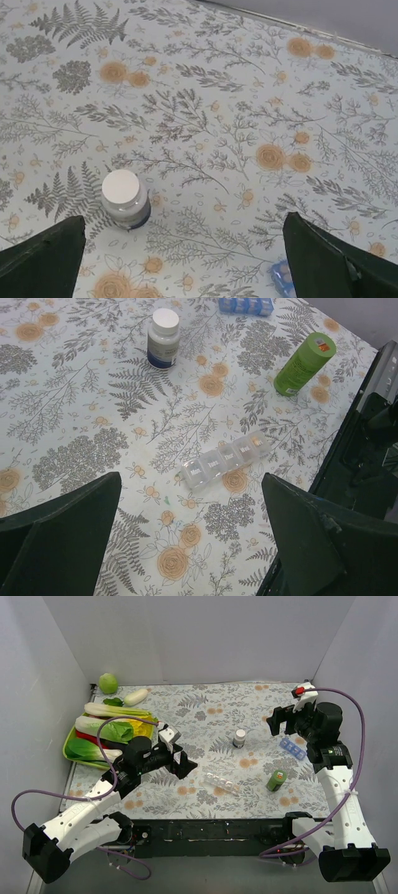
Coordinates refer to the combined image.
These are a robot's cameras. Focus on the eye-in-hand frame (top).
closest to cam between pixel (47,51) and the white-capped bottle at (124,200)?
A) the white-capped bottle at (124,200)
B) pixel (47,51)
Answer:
A) the white-capped bottle at (124,200)
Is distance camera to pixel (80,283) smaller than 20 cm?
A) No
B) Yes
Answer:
A) No
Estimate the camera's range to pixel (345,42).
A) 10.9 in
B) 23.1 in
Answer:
B) 23.1 in
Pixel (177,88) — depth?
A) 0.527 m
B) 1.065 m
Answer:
A) 0.527 m
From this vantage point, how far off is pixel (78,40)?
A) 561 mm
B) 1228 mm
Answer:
A) 561 mm
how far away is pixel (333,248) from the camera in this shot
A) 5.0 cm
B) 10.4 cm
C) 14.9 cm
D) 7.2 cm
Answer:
B) 10.4 cm
